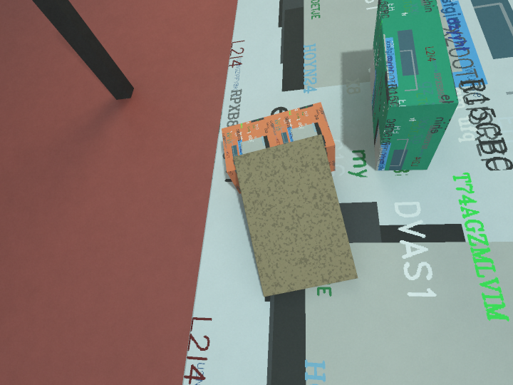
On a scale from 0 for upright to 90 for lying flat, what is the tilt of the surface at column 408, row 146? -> Roughly 0 deg.
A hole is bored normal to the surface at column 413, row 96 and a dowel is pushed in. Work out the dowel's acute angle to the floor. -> Roughly 90 deg.
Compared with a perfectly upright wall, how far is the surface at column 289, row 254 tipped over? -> Roughly 67 deg.
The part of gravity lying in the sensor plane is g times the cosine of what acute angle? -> Roughly 60 deg.
